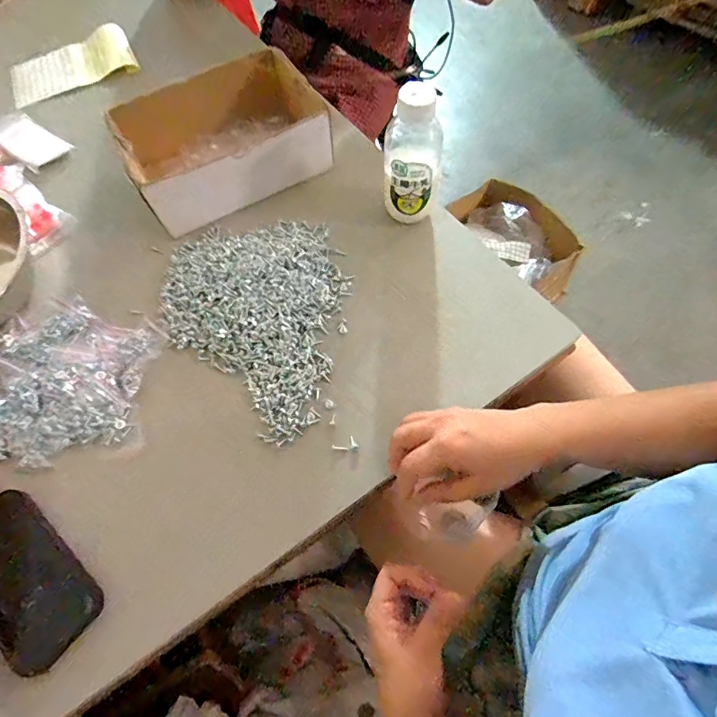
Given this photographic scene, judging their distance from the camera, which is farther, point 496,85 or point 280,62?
point 496,85

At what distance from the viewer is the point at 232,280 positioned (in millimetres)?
507

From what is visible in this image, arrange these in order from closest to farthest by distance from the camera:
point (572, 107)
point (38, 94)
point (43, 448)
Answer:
1. point (43, 448)
2. point (38, 94)
3. point (572, 107)

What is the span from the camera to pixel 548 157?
171.7cm

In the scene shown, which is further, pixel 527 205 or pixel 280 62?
pixel 527 205

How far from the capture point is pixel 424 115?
45.4cm

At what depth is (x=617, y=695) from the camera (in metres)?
0.248

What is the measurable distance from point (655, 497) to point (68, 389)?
552mm

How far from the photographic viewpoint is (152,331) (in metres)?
0.516

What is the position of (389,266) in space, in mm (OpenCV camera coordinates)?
(39, -115, 547)

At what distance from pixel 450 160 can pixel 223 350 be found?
5.741ft

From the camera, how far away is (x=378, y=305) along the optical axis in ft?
1.722

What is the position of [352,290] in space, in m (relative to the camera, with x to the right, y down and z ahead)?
(-0.007, -0.082, 0.530)

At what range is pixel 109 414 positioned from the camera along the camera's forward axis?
47.3 cm

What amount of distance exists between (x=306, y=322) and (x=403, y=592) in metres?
0.292

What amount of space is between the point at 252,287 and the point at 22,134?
54.0 cm

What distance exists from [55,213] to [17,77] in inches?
17.12

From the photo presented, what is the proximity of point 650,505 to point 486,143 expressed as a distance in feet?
6.135

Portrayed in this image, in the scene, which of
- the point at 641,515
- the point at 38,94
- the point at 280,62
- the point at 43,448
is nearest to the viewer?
the point at 641,515

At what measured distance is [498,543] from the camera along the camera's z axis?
0.575 metres

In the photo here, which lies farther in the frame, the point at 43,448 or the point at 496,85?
the point at 496,85

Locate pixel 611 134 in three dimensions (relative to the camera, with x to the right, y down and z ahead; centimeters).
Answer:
(87.1, -77.1, 151.0)

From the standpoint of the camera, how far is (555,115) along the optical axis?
1.573 metres
